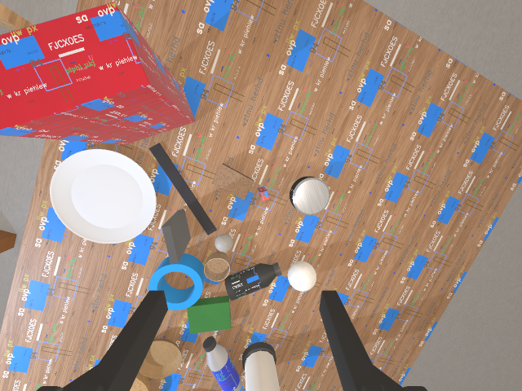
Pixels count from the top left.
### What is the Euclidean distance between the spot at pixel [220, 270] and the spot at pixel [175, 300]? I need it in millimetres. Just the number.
111

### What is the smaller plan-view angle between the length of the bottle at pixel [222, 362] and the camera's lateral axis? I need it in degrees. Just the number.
69

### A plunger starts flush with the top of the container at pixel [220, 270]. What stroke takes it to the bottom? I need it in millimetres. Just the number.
28

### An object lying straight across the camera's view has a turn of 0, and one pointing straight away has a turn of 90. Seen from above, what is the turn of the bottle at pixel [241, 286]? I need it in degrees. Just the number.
20

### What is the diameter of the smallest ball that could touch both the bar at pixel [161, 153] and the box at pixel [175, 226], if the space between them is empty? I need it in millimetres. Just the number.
11

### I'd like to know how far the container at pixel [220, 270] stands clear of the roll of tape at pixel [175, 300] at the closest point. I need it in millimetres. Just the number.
6

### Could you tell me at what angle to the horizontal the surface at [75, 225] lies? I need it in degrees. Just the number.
20

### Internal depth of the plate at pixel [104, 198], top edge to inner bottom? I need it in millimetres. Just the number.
10

